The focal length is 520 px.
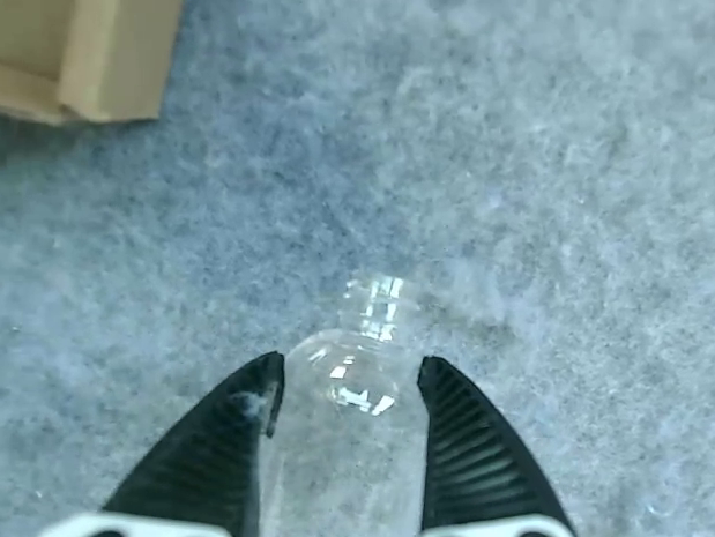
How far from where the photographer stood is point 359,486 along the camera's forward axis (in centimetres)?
15.5

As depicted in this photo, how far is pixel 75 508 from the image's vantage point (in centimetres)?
15.3

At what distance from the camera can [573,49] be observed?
4.78 inches

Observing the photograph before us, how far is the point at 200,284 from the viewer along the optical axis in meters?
0.134

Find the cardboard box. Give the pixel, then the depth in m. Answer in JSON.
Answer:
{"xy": [84, 52], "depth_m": 0.079}

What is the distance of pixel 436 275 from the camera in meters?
0.135

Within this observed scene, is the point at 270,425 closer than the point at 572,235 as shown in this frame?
Yes

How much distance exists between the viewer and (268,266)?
5.25 inches

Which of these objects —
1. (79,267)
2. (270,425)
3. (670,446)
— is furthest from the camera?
(670,446)

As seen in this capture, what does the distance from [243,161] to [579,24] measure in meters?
0.085

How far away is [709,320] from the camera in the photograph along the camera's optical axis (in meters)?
0.143

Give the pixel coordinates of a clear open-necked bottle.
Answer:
(357, 386)

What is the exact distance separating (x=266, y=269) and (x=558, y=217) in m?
0.076

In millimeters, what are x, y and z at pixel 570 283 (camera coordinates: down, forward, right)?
(4, 138, 57)

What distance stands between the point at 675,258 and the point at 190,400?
137 mm

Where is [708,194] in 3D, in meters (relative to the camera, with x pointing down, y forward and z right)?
(-0.019, 0.133, 0.091)

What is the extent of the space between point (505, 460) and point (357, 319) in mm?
59

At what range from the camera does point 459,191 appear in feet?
0.425

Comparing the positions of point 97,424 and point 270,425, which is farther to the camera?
point 97,424
